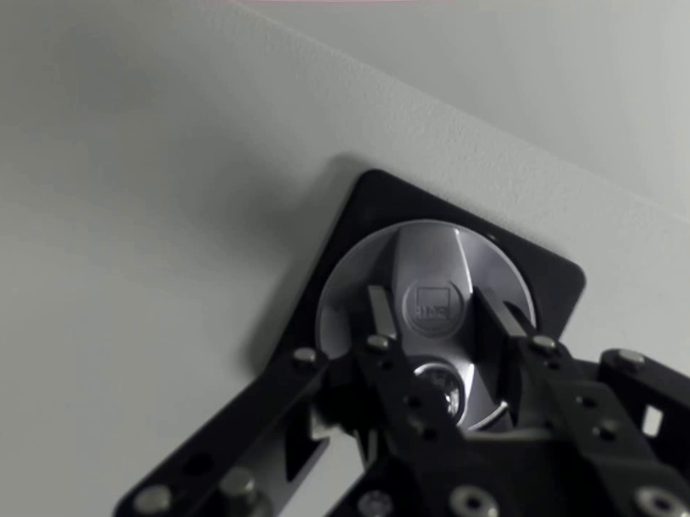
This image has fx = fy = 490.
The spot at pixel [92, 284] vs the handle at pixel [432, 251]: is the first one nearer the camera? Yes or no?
no
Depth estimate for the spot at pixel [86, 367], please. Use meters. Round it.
Its depth is about 0.24 meters.
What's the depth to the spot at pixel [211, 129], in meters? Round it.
The camera is 0.22 meters from the spot at pixel [211, 129].
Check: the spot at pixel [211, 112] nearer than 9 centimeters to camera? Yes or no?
no
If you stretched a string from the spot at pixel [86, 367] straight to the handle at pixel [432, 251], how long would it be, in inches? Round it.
About 7 inches.
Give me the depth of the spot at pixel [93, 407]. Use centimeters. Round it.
Somewhere near 24 centimeters.
